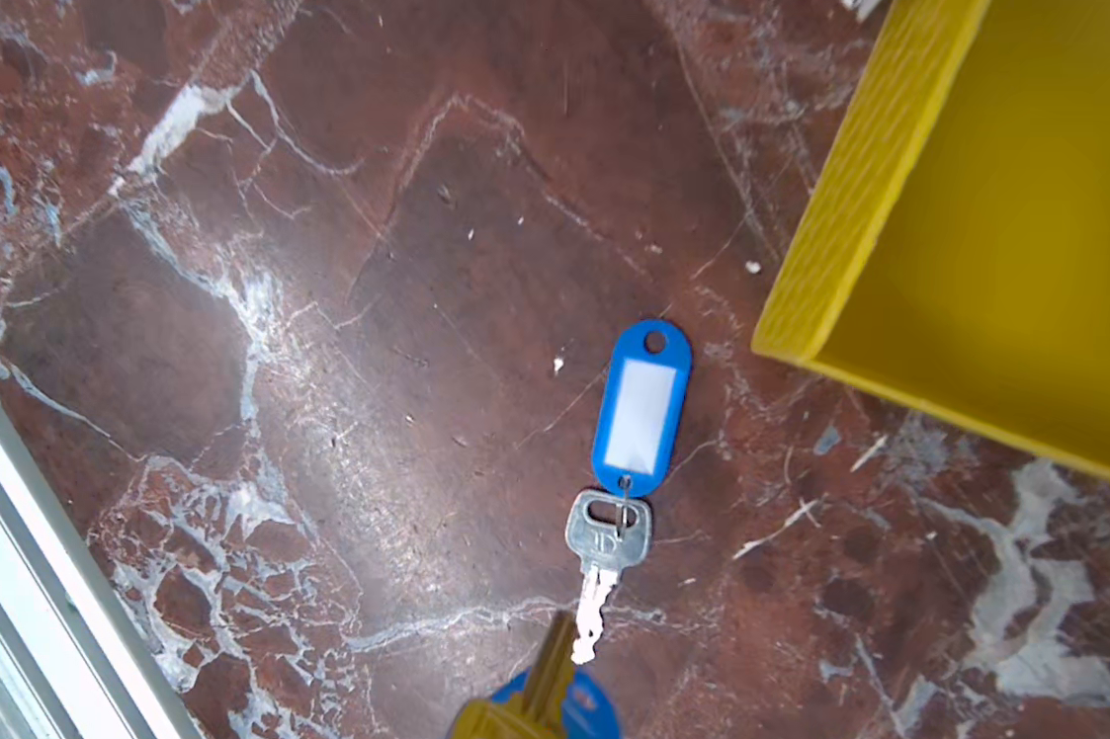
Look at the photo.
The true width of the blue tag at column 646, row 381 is 2 centimeters.
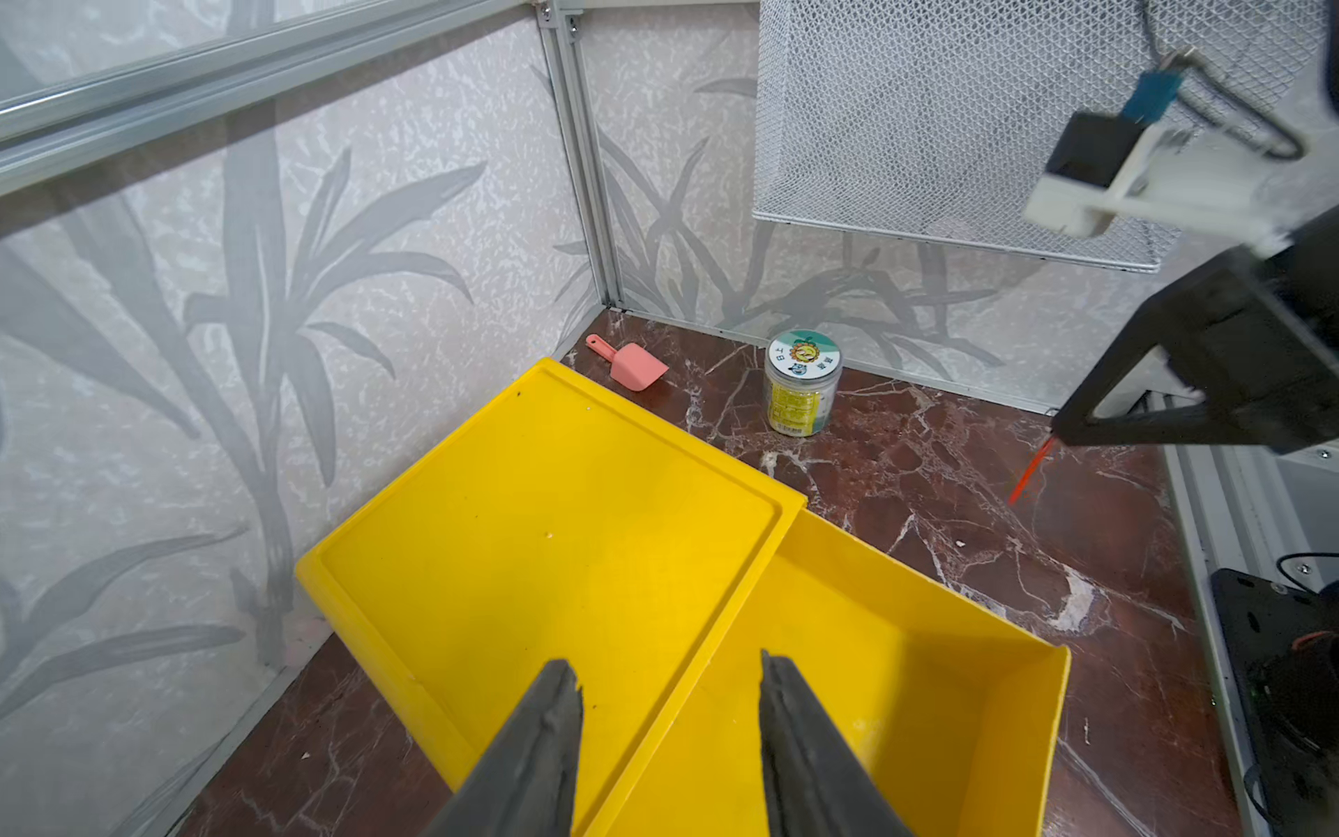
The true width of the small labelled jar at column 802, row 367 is 8 centimeters.
